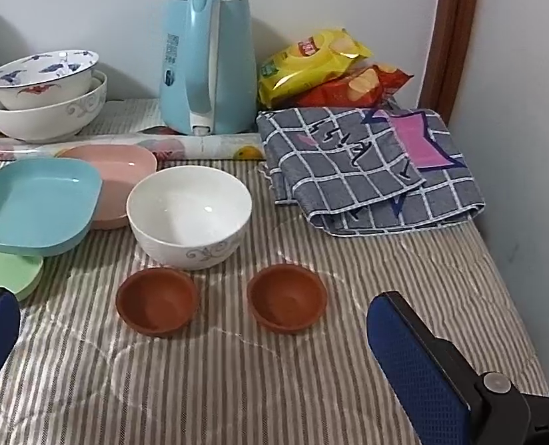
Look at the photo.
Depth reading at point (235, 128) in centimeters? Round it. Approximately 56 centimeters
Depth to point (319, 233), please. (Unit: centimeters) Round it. Approximately 46 centimeters
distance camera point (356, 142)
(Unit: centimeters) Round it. Approximately 51 centimeters
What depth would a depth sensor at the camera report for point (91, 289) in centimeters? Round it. Approximately 37 centimeters
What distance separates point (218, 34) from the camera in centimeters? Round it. Approximately 45 centimeters
